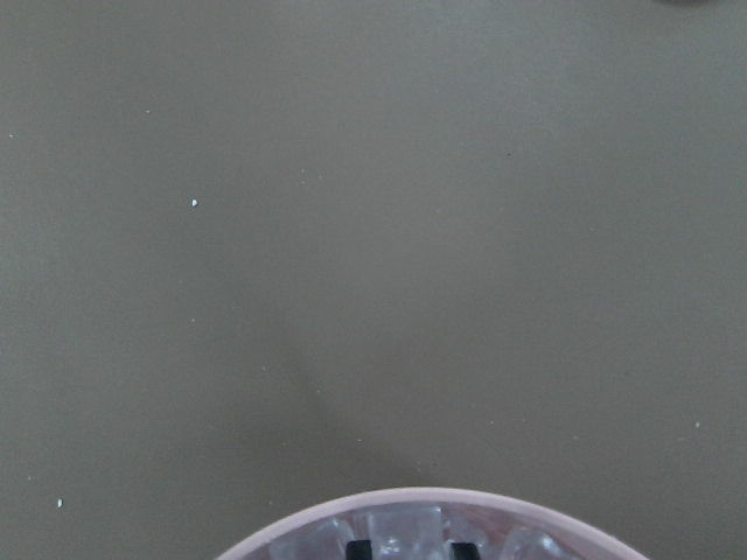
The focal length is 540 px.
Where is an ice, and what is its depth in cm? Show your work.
Pixel: (322, 543)
Endpoints: (278, 539), (353, 539)
Apparent size = 353 - 278 = 75 px
Actual size ≈ 2.2 cm
Depth = focal length × actual size / apparent size = 540 × 2.2 / 75 = 15.8 cm
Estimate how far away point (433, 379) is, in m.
0.247
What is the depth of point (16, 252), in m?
0.277
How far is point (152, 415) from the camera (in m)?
0.253
